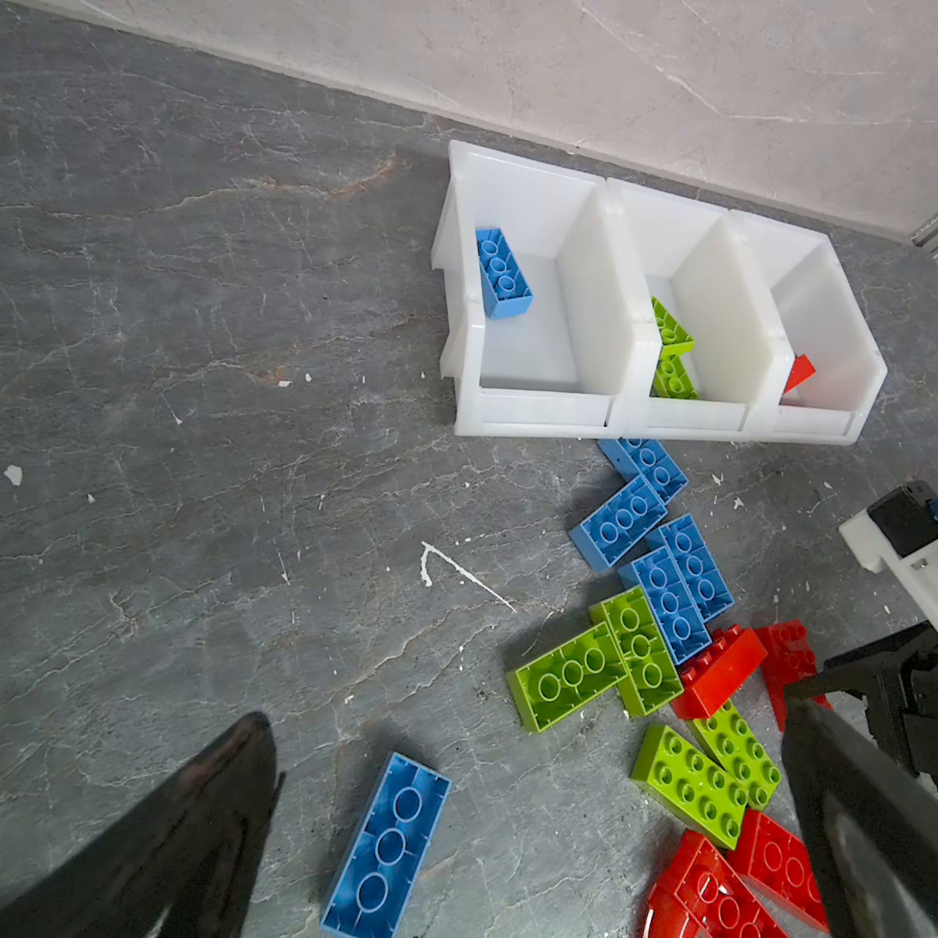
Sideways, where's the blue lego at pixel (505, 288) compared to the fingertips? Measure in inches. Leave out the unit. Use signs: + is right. -0.8
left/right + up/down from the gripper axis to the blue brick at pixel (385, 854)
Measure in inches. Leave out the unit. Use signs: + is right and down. -2.6, +6.8
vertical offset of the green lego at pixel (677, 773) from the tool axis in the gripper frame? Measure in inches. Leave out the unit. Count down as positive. +8.0
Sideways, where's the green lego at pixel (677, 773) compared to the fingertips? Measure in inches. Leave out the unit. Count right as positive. +3.2
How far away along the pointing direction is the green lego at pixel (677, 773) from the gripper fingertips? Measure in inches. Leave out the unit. 5.0
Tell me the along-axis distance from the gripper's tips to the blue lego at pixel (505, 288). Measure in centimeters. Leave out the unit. 33.0
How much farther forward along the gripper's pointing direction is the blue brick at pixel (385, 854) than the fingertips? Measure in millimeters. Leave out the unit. 73
